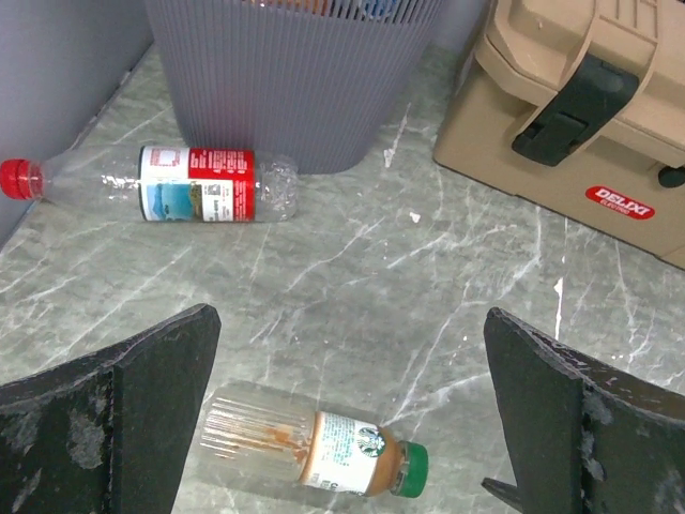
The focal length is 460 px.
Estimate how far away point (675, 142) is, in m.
0.375
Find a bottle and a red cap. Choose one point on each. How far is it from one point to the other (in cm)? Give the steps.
Bottle: at (122, 182), depth ≈ 36.6 cm
Red cap: at (18, 170), depth ≈ 35.7 cm
Offset across the image ≈ 7.7 cm
Depth offset = 36.6 − 35.7 = 0.9 cm
Straight-line distance = √(offset across the image² + depth offset²) = √(7.7² + 0.9²) = 7.8 cm
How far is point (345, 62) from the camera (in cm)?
33.1
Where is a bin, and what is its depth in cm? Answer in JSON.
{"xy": [289, 69], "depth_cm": 33.1}
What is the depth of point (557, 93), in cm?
36.5
